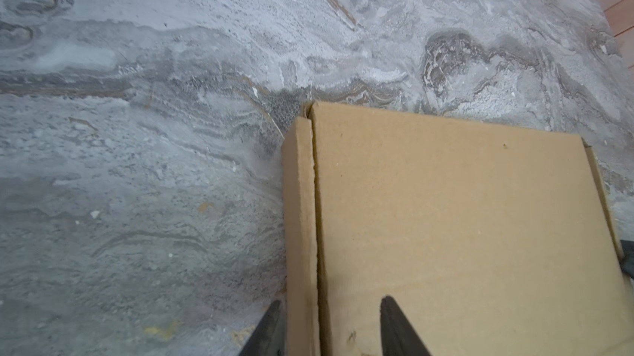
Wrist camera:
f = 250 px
- the box @ (465, 228) lateral side: right
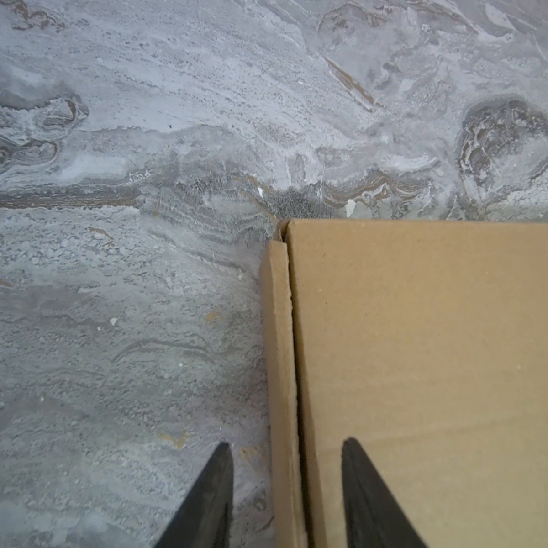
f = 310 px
- the lid @ (497, 379) lateral side: right
